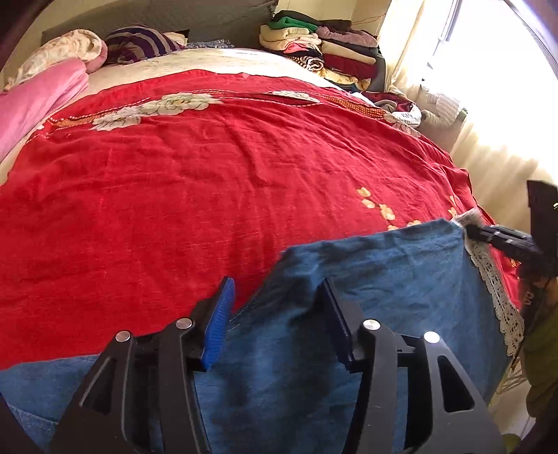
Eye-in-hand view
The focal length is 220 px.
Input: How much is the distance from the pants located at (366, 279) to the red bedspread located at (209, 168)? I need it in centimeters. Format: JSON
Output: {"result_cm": 14.7}
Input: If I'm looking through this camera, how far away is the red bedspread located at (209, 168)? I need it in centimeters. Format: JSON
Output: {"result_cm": 16.9}
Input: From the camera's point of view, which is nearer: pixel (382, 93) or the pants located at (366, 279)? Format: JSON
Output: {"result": "pants located at (366, 279)"}
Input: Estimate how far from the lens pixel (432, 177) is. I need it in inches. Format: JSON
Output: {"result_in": 10.4}
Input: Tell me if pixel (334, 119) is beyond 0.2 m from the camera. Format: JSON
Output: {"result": true}
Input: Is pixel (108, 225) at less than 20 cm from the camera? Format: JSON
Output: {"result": true}
